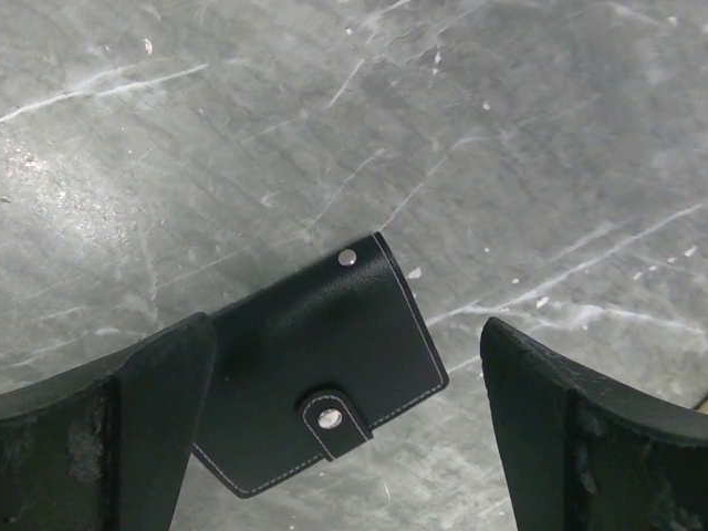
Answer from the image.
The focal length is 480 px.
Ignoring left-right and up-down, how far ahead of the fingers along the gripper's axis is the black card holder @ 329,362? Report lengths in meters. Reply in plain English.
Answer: The forward offset of the black card holder @ 329,362 from the gripper's fingertips along the tool axis is 0.009 m.
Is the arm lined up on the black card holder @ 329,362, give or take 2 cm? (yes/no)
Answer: no
